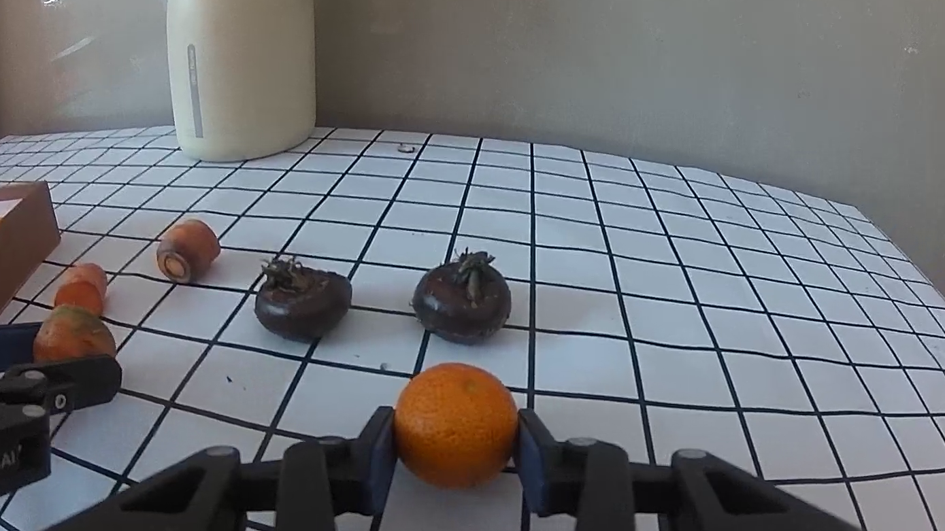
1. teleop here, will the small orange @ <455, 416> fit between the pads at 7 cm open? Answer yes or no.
yes
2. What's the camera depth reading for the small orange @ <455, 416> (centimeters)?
approximately 12.5 cm
